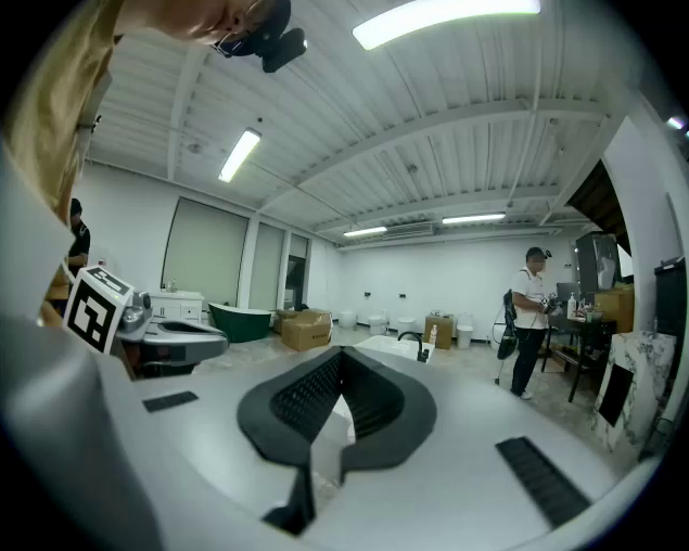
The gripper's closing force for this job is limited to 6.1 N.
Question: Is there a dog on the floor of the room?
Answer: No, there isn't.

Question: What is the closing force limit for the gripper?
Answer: 6.1 N

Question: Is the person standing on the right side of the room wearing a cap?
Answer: Yes, they are.

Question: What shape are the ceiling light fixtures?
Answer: Long and narrow

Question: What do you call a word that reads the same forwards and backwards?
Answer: A word that reads the same in both directions is called a palindrome.

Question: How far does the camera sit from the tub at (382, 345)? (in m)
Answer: approximately 1.97 m

